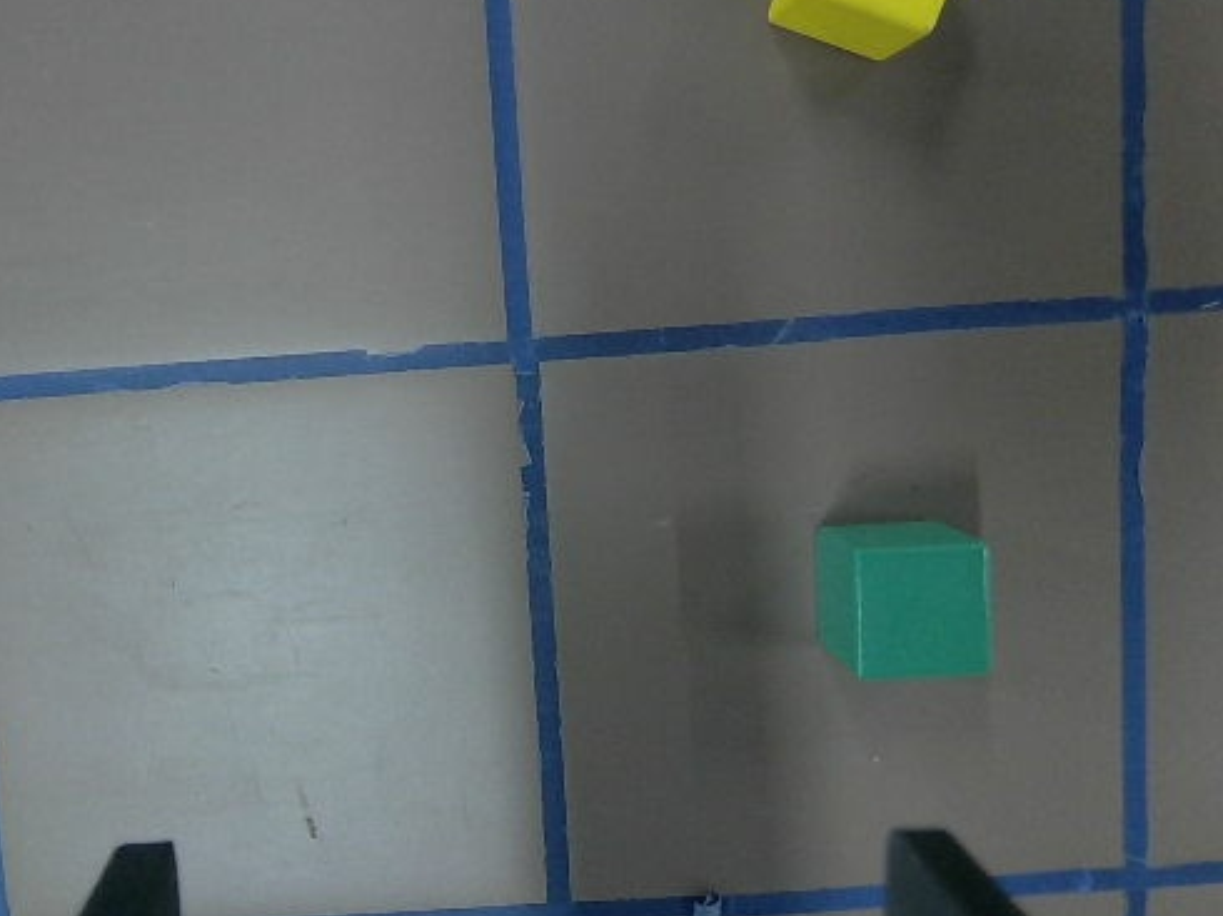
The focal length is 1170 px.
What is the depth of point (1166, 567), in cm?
47.3
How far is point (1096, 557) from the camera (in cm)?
47.3
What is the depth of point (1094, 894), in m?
0.50
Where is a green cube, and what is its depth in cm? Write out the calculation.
Location: (902, 590)
Opposite edges: (817, 600), (989, 600)
Size in the image = 989 - 817 = 172 px
True size ≈ 6.4 cm
Distance = focal length · true size / size in the image = 1170 · 6.4 / 172 = 43.5 cm
